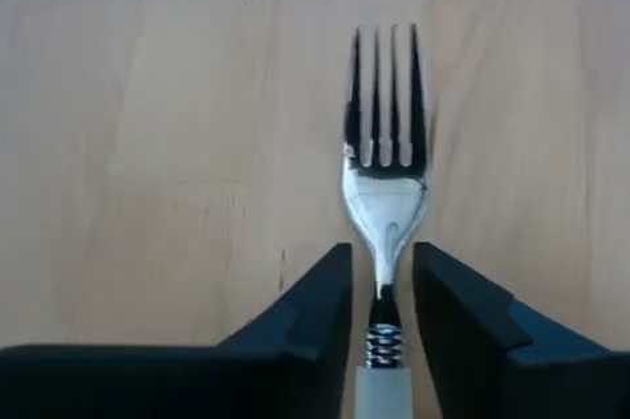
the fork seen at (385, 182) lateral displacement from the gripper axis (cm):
right 0.2
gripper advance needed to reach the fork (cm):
1.2
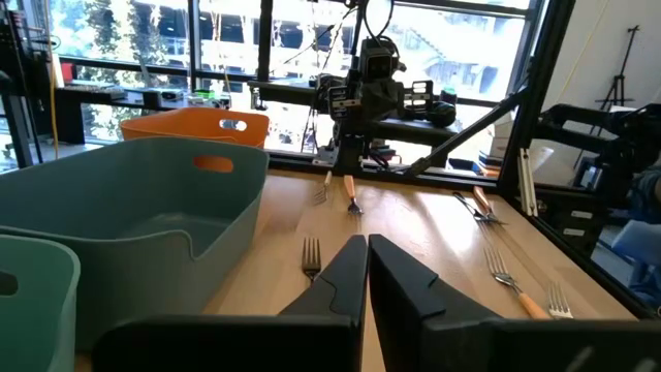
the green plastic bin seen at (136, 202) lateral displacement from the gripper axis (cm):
left 28.1
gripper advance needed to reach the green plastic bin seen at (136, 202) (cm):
32.5
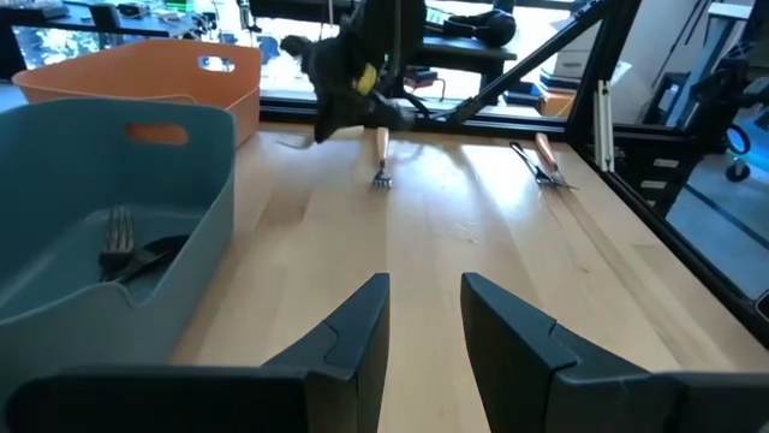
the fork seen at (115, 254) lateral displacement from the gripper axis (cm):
left 25.7
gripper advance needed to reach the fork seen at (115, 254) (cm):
22.0
